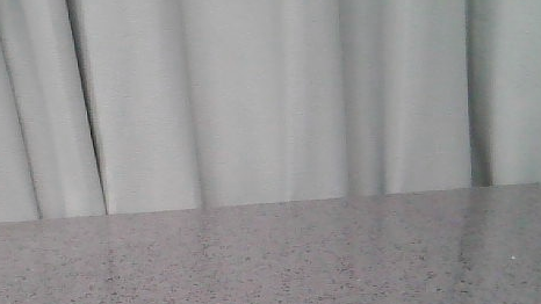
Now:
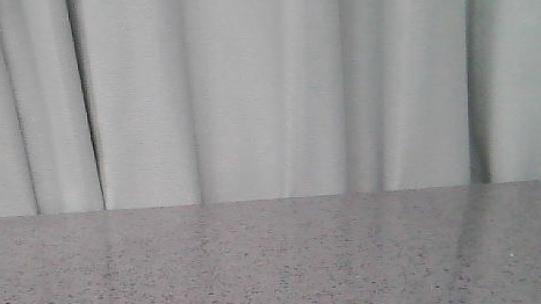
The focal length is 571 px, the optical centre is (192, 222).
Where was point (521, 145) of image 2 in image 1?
[522, 147]
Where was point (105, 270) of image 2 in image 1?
[106, 275]
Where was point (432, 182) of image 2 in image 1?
[433, 185]
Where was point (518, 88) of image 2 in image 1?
[518, 91]
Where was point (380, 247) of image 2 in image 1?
[381, 250]
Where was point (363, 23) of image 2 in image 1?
[363, 27]
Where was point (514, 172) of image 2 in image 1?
[516, 174]
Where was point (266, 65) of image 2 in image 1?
[266, 69]
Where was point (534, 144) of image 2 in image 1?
[535, 146]
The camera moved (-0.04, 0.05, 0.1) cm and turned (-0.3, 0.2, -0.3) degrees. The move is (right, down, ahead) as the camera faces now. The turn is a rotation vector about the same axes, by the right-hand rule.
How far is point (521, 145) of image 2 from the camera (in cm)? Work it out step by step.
Same point in image 1: (522, 147)
Lens distortion: small
Corrected for the turn = (522, 147) rotated by (0.3, -0.2, 0.3) degrees = (520, 146)
Shift in x = 520 - 521 = -1 px, too small to triangulate
Depth ≈ 61.2 cm
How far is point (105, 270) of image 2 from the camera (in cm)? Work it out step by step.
Same point in image 1: (106, 275)
Lens distortion: small
Corrected for the turn = (106, 275) rotated by (0.3, -0.2, 0.3) degrees = (104, 272)
Shift in y = 272 - 270 = 2 px, too small to triangulate
Depth ≈ 46.5 cm
